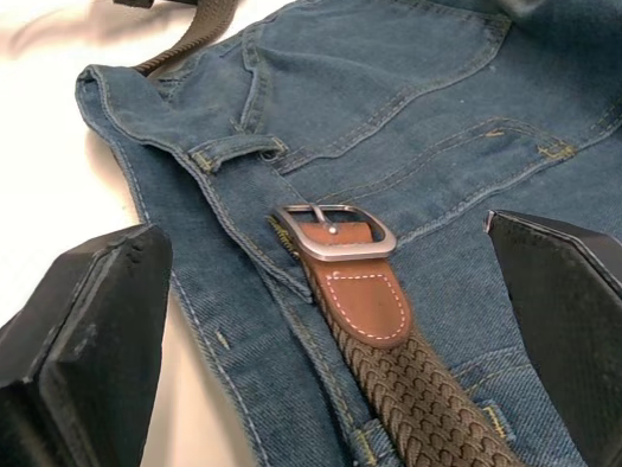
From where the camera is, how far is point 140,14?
1.257ft

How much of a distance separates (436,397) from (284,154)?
0.15 metres

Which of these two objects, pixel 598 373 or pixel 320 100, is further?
pixel 320 100

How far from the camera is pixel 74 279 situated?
0.224 feet

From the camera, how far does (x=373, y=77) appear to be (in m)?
0.29

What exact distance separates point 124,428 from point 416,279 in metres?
0.14

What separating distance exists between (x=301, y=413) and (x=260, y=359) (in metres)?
0.02

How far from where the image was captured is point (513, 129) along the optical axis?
0.25 metres

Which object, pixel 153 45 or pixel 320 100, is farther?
pixel 153 45

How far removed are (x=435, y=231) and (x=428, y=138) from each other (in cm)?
6.8

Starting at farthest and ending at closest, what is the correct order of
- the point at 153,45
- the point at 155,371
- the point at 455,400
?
the point at 153,45
the point at 455,400
the point at 155,371

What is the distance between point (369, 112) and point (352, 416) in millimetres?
179

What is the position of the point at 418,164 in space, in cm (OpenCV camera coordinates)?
(5.3, -3.5, 23.5)

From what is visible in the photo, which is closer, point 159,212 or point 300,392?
point 300,392

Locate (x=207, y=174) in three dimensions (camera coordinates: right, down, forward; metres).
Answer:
(-0.047, -0.027, 0.210)

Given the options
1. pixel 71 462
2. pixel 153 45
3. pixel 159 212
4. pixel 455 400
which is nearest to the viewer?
pixel 71 462

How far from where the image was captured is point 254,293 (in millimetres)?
181

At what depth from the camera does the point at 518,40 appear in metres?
0.29

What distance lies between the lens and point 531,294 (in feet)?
0.29

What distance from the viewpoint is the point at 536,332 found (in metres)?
0.09

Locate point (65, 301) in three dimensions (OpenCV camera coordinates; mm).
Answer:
(-34, 10, 64)

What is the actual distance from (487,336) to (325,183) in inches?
3.93

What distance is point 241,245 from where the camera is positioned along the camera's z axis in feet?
0.64
